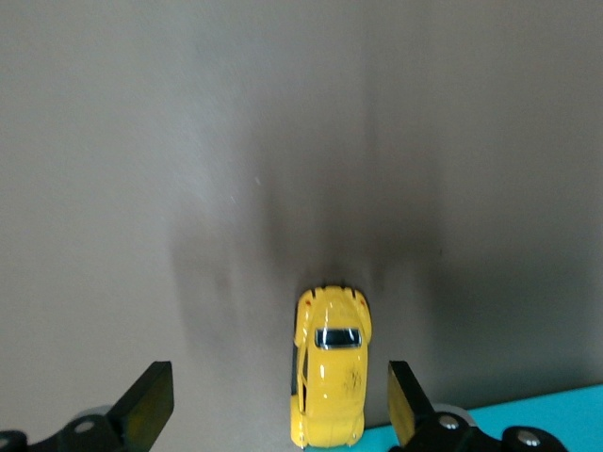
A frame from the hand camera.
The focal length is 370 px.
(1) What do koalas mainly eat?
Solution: Eucalyptus leaves
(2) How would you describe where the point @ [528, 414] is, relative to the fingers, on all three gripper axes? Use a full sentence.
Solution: For the jaws to reach the point @ [528, 414], they need to travel 6.4in right, 2.8in down and 3.1in forward.
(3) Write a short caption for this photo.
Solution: Yellow toy car between gripper fingers
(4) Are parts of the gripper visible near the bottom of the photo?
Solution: Yes, on both sides.
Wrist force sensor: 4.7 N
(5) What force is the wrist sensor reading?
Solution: The wrist force sensor reads 4.7 N.
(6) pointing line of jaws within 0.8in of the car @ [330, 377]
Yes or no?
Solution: No.
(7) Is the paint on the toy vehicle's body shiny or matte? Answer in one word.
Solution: Shiny
